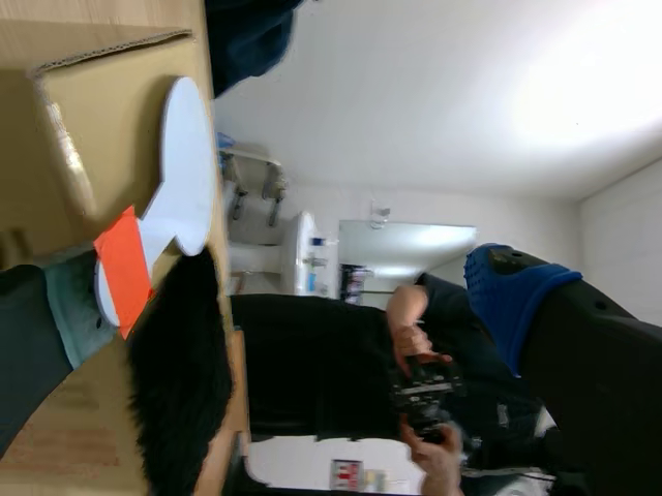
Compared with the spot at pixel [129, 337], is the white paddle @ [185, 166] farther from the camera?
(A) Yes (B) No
(A) Yes
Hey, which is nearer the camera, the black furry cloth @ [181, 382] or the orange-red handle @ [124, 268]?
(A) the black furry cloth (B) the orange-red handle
(B) the orange-red handle
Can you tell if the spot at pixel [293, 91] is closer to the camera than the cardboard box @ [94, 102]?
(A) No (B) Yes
(A) No
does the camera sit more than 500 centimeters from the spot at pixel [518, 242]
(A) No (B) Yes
(A) No
